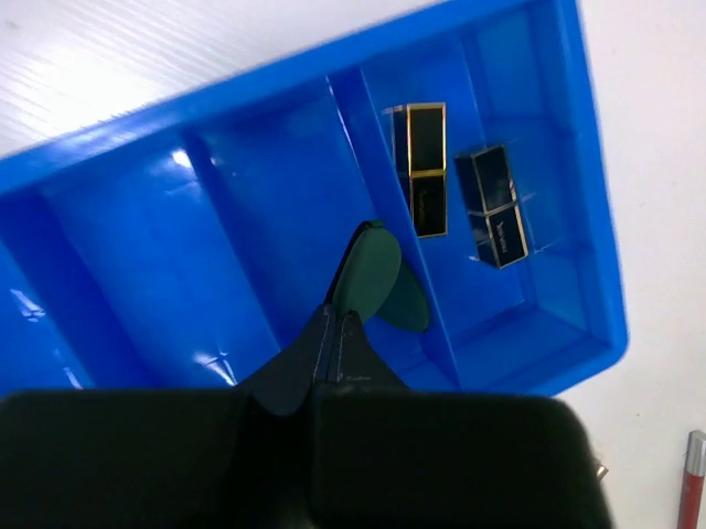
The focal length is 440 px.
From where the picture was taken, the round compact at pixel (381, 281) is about 6.3 inches away.
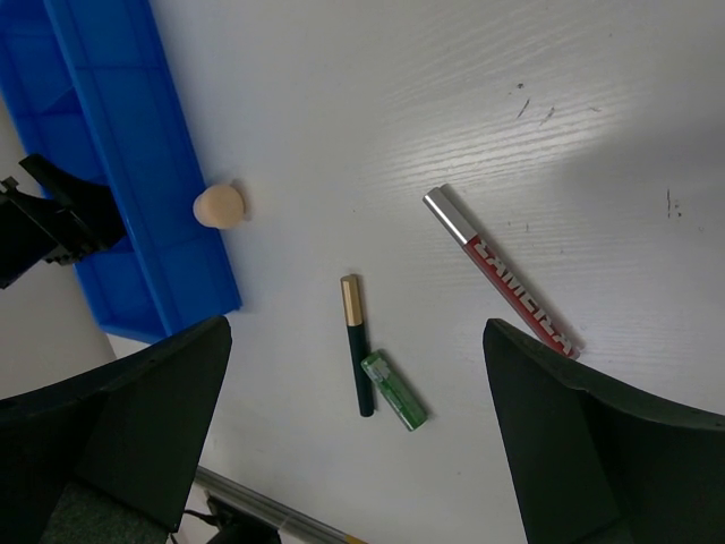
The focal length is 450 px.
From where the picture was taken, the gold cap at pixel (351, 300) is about 13.9 inches away.
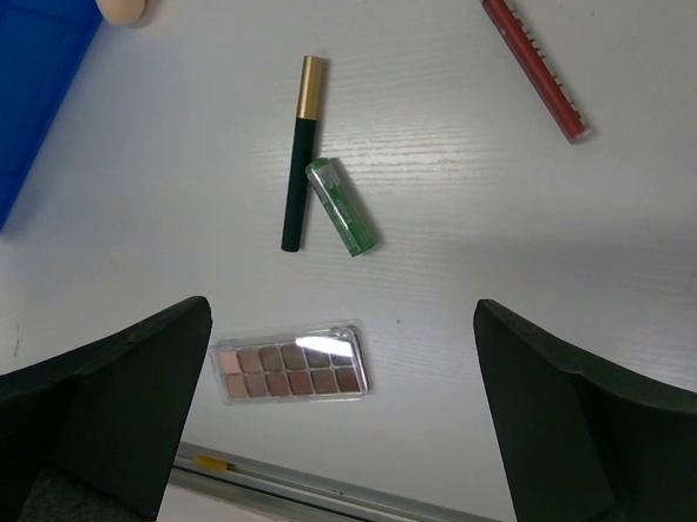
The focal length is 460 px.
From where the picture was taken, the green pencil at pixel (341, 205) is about 11.8 inches away.
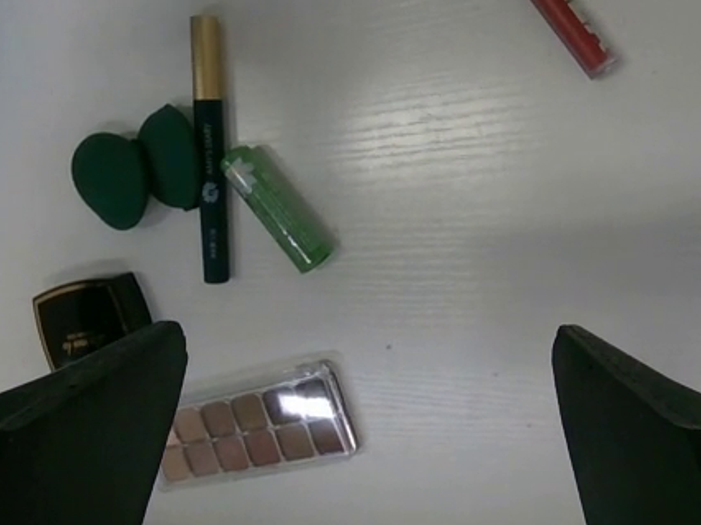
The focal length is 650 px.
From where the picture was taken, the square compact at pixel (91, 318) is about 14.2 inches away.
